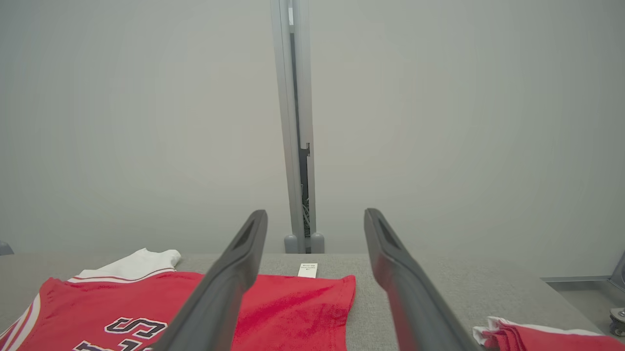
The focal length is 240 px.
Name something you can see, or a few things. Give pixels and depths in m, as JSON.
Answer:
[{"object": "garment", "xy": [292, 302], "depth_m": 0.279}]

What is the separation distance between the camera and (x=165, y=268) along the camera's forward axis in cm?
36.4

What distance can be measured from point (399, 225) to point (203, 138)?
557mm

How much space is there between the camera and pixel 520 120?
53.2 cm

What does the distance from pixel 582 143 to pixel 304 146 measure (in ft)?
2.155

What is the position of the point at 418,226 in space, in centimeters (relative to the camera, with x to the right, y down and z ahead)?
(29.2, 9.1, 65.9)

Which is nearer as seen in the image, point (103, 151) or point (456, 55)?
point (456, 55)

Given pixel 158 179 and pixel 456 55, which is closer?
pixel 456 55

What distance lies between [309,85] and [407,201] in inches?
14.98

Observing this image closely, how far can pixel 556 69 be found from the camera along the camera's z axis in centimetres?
48.6

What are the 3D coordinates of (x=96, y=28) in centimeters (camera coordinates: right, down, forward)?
(-47.4, -36.5, 50.9)

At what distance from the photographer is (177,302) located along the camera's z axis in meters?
0.294

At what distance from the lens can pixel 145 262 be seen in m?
0.388

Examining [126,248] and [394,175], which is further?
[126,248]

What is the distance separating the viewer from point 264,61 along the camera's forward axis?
0.526 m

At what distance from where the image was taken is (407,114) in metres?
0.549

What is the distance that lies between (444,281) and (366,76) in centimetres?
43.2

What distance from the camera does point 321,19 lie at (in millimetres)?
492
